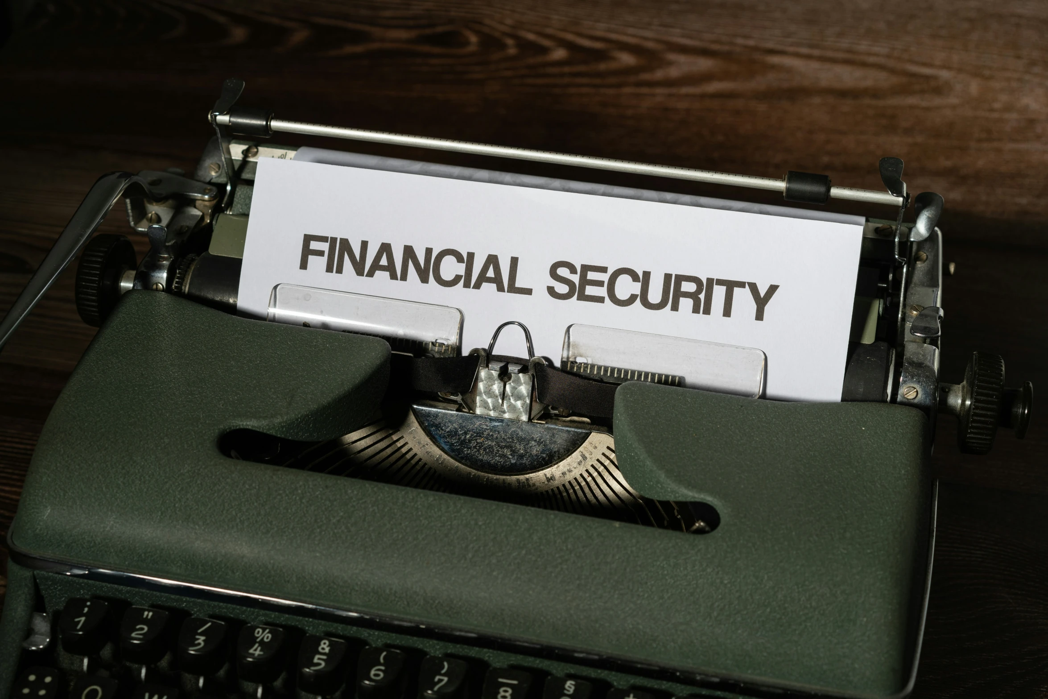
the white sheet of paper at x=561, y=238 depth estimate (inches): 22
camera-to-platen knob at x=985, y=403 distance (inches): 21
